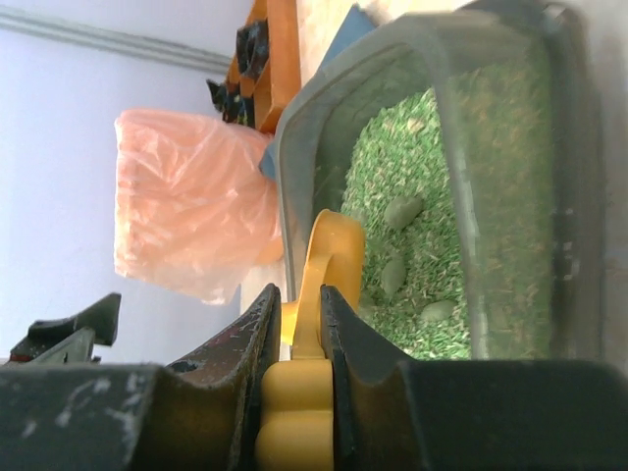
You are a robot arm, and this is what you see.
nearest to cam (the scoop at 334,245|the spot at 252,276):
The scoop at 334,245
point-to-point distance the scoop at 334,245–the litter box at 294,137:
16 cm
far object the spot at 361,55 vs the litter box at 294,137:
The litter box at 294,137
